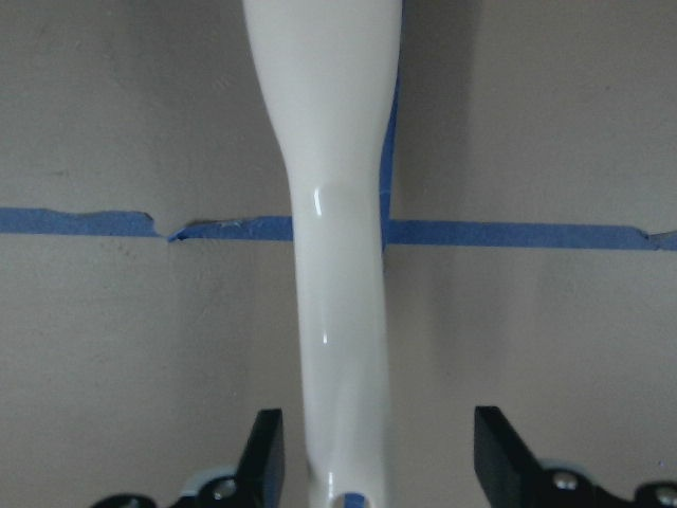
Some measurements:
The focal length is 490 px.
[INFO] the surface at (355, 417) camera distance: 0.124 m
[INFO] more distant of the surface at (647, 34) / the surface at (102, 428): the surface at (102, 428)
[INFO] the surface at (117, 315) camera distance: 0.198 m
